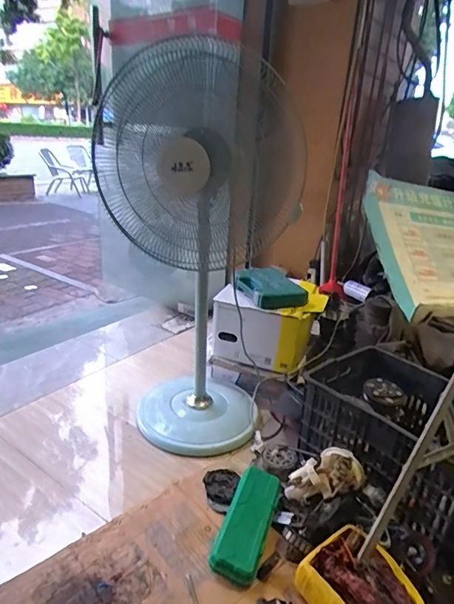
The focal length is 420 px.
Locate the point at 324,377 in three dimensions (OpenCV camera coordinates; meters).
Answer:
(0.278, 0.215, 1.198)

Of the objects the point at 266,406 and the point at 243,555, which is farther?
the point at 266,406

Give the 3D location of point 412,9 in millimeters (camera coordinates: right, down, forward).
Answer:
(810, -1279, 1850)

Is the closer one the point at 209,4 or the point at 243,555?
the point at 243,555

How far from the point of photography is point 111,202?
3.482 ft

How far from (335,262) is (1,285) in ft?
6.137

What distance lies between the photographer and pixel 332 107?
1745 mm

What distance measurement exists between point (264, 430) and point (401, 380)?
1.495 feet

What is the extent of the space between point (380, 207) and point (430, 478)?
113.0cm

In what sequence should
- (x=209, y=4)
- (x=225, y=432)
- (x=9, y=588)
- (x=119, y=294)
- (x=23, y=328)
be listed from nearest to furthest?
(x=9, y=588)
(x=225, y=432)
(x=209, y=4)
(x=23, y=328)
(x=119, y=294)

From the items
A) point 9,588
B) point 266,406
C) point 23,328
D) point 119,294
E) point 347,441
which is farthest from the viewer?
point 119,294

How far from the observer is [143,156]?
1.038 m

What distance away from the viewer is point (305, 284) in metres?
1.610

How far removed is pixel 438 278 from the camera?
167.4 centimetres

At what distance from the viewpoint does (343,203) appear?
1.853 metres

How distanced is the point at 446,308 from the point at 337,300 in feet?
1.224

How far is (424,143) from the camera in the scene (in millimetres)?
2106

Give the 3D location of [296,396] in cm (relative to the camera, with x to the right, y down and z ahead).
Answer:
(21.3, 29.2, 130.1)

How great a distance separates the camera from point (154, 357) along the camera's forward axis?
1.766 m

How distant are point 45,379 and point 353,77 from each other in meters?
1.651

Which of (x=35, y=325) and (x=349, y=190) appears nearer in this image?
(x=349, y=190)

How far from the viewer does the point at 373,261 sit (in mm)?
1793

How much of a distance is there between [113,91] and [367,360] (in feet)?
3.316
